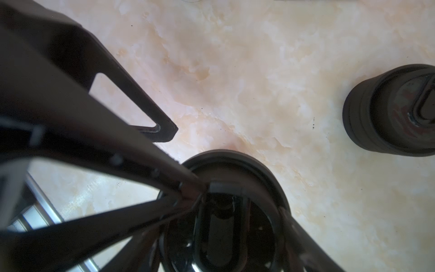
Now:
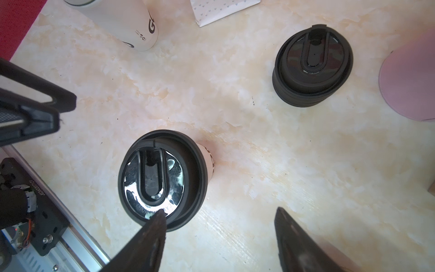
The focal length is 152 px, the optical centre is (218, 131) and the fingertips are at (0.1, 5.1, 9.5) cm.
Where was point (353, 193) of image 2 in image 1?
[385, 254]
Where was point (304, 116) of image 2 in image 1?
[364, 160]
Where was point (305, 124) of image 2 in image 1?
[362, 169]
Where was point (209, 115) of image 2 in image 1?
[255, 122]
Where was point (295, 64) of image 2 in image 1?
[402, 107]
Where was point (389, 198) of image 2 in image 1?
[418, 268]
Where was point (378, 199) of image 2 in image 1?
[406, 266]
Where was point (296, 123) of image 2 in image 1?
[353, 165]
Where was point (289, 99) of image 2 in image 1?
[362, 139]
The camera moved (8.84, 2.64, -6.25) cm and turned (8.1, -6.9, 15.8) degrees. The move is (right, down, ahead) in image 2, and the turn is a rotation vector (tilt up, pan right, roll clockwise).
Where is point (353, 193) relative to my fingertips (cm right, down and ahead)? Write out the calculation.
Match in image 1: (385, 254)
Lens distortion: small
With the camera's turn undone = (385, 254) rotated by (-8.1, 6.9, -15.8) degrees = (502, 250)
Parallax in x = 502 - 353 = 149 px
Pixels from centre = 502 - 218 = 284 px
Depth = (focal length · move right - pixels from centre · move ahead) / parallax = (152 · 8.84 - 284 · (-6.25)) / 149 = (1343.68 - (-1775)) / 149 = 3118.68 / 149 = 20.9 cm
Right of the camera ≈ 18.5 cm
Down from the camera ≈ 7.9 cm
From the fingertips = (right, down, depth) - fingertips = (18.5, 7.9, 20.9) - (0.1, 5.1, 9.5) = (18.4, 2.8, 11.4) cm
Would closing now pinch that exact spot? no
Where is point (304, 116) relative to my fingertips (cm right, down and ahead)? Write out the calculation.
Match in image 1: (364, 160)
Lens distortion: small
With the camera's turn undone = (364, 160) rotated by (-8.1, 6.9, -15.8) degrees = (414, 137)
Parallax in x = 414 - 304 = 110 px
Pixels from centre = 414 - 218 = 196 px
Depth = (focal length · move right - pixels from centre · move ahead) / parallax = (152 · 8.84 - 196 · (-6.25)) / 110 = (1343.68 - (-1225)) / 110 = 2568.68 / 110 = 23.4 cm
Right of the camera ≈ 13.3 cm
Down from the camera ≈ -2.1 cm
From the fingertips = (right, down, depth) - fingertips = (13.3, -2.1, 23.4) - (0.1, 5.1, 9.5) = (13.2, -7.2, 13.9) cm
Would closing now pinch that exact spot? no
